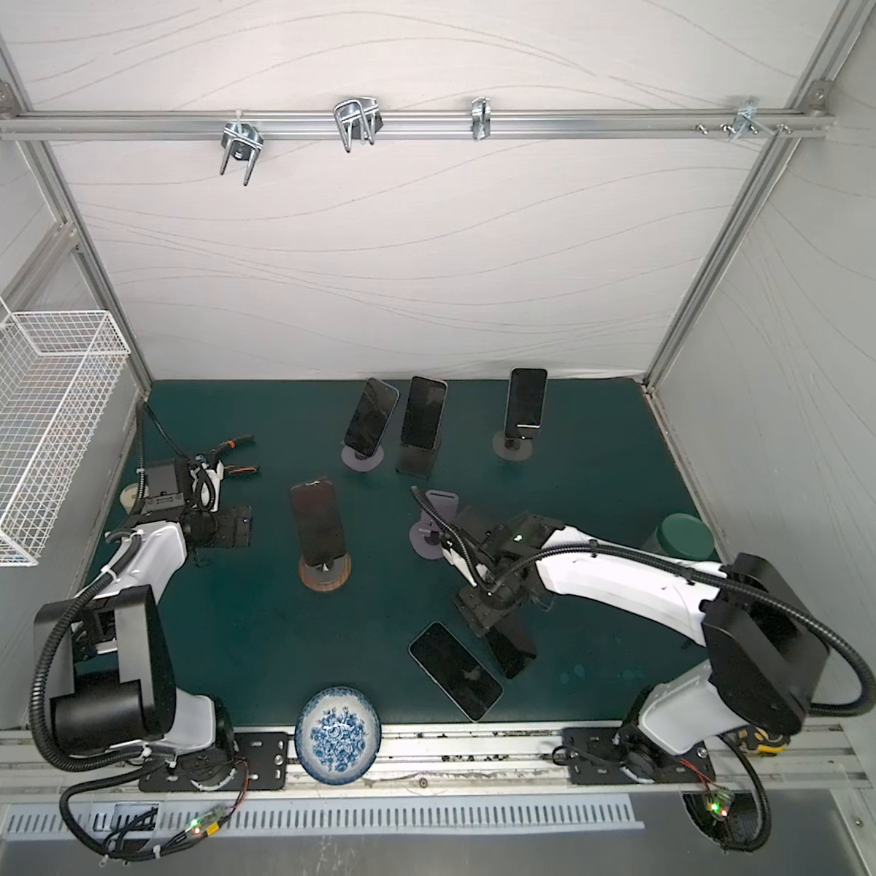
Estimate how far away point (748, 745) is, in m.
0.74
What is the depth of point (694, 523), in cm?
88.2
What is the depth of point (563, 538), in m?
0.60
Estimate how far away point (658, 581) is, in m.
0.51
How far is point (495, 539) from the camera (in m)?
0.69
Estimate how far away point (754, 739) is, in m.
0.75
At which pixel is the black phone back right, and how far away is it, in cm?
(524, 379), 103.4 cm
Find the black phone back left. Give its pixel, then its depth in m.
(377, 406), 1.011 m
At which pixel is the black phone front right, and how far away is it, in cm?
(433, 647), 84.9 cm
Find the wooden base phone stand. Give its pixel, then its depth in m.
(330, 577), 0.930 m
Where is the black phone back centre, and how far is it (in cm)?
(423, 417), 103.3 cm
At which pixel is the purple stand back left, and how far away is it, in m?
(355, 460), 1.106 m
